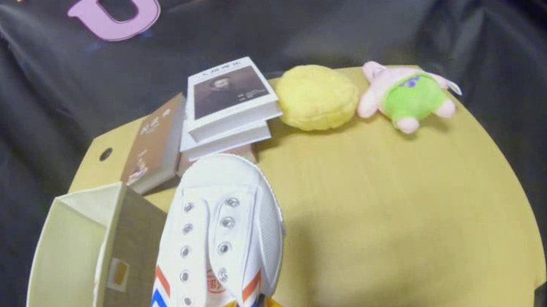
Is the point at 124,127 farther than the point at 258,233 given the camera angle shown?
Yes

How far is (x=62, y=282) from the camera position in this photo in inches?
9.50

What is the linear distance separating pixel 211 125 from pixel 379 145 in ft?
1.000

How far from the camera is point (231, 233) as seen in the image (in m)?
0.131

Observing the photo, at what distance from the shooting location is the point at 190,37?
69.2 centimetres

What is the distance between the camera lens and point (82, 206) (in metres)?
0.328

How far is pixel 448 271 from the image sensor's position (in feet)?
0.817

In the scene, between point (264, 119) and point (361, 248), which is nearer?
point (361, 248)

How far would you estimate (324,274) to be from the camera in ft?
0.986

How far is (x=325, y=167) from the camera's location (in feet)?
1.403

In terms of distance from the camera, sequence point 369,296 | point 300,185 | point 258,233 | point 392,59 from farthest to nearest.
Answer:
1. point 392,59
2. point 300,185
3. point 369,296
4. point 258,233

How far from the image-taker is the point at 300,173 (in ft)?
1.414

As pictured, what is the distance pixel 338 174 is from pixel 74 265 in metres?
0.511

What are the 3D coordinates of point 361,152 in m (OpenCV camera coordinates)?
(0.160, -0.008, 0.432)

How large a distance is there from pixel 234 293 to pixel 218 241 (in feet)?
0.118

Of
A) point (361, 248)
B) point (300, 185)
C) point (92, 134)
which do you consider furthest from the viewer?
point (92, 134)

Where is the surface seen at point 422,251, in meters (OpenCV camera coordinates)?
(0.221, 0.145, 0.282)

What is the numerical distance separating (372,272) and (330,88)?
357 mm

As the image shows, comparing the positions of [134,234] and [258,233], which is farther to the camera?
[134,234]

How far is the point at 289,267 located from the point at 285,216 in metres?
0.094

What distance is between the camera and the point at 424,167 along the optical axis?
377mm

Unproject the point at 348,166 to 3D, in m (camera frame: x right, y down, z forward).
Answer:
(0.130, 0.021, 0.418)

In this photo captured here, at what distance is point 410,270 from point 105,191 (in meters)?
0.453
